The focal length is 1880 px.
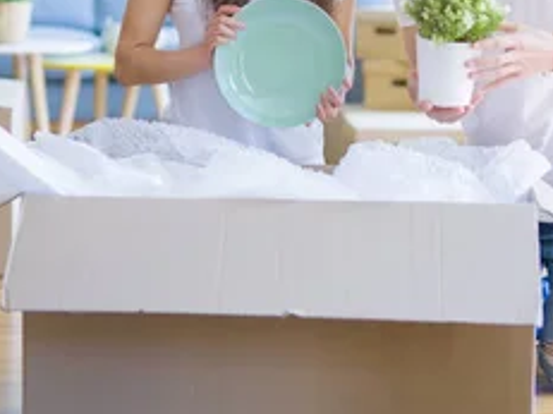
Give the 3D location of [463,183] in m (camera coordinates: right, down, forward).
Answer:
(0.29, -0.04, 2.87)

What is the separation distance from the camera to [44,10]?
7.53 metres

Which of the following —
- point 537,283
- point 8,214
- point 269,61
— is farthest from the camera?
point 8,214

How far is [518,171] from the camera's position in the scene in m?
2.91

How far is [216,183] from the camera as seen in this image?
282 cm

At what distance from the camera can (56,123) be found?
7.28 meters

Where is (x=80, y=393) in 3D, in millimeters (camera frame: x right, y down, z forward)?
(-301, 286, 2906)

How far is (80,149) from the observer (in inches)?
118

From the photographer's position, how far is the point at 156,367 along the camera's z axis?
2884 millimetres

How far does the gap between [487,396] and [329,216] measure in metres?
0.43

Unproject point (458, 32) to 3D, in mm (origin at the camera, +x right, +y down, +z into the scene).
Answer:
(283, -272, 2912)

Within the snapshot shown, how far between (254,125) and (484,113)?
42 centimetres

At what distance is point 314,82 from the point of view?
3.27 meters

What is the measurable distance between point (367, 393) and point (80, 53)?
13.5ft

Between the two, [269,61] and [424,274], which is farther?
[269,61]

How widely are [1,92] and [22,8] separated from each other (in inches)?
62.9

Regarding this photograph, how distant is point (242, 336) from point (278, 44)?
2.08 ft

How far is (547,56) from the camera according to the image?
303 cm

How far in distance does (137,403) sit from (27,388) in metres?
0.17

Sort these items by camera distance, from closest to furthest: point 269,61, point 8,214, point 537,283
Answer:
1. point 537,283
2. point 269,61
3. point 8,214

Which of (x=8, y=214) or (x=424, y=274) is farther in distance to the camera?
(x=8, y=214)

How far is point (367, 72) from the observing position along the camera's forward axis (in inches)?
200
